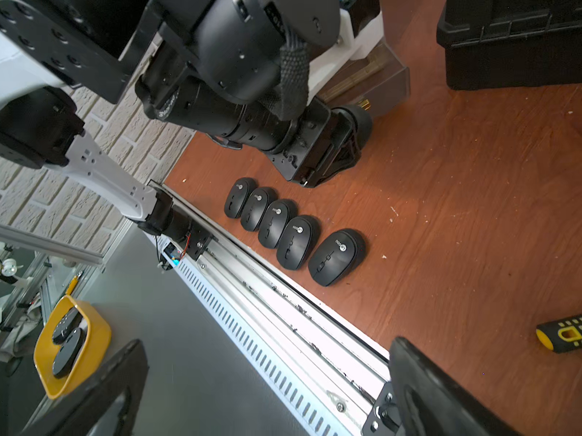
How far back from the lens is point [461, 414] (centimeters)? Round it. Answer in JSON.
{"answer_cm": 7}
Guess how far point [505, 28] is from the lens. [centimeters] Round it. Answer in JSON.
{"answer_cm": 31}
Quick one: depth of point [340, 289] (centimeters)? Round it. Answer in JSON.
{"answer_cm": 39}
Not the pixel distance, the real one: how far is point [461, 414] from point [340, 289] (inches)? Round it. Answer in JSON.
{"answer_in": 13}
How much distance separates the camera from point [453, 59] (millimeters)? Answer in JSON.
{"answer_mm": 373}
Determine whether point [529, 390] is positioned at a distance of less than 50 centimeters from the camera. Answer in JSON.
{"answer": true}
